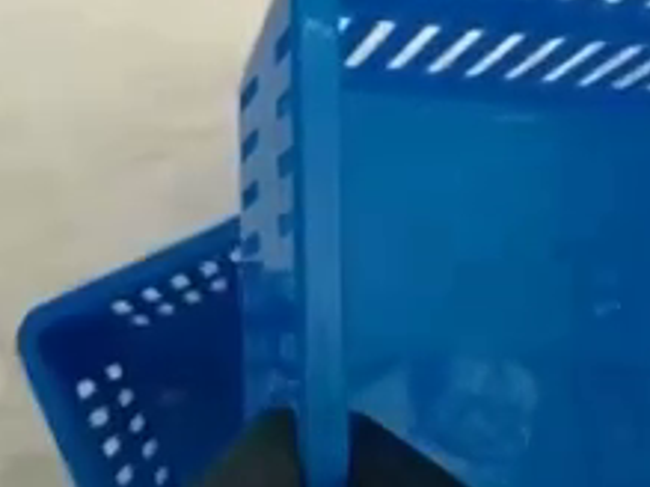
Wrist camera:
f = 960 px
Camera distance of pixel (440, 227)? A rough figure will do.
6 inches

How far back from the lens is pixel (393, 31)? A rough figure will do.
6 inches

Give the depth of pixel (310, 482) relative to the camera. A rough figure will do.
3 inches

